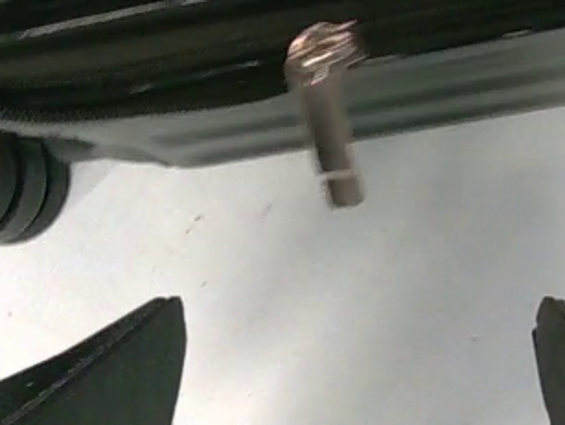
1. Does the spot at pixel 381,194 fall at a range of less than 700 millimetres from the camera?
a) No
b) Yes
b
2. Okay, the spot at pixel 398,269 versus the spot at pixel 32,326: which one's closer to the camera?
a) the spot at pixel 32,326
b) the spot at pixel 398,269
b
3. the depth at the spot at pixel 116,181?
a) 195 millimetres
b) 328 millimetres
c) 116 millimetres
b
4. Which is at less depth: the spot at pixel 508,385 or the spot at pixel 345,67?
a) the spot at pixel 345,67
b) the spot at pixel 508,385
a
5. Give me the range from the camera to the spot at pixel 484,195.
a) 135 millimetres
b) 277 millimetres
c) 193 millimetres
b
